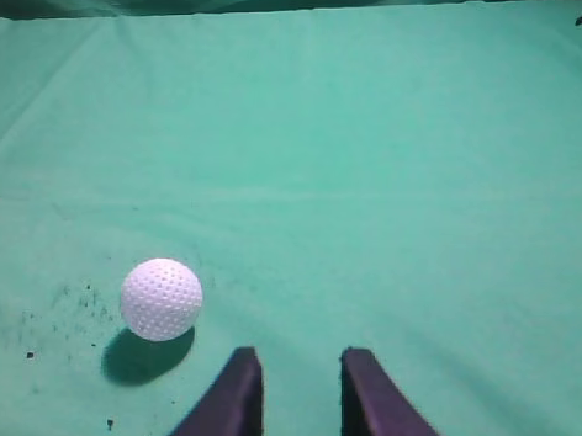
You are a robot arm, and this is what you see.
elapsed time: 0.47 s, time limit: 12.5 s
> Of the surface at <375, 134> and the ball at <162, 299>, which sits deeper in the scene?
The surface at <375, 134>.
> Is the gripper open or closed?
Open
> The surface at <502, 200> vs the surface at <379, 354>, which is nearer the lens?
The surface at <379, 354>.
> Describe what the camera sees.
A pale pinkish-white dimpled ball, like a golf ball, sits on a green cloth and casts a dark shadow. Two dark, blurry gripper fingers reach in from the bottom edge. The cloth has faint creases and a few dark specks near its left side.
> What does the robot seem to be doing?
It seems to be getting ready to pick up the ball, though the photo alone can't confirm that.
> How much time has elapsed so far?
The elapsed time is 0.47 s.
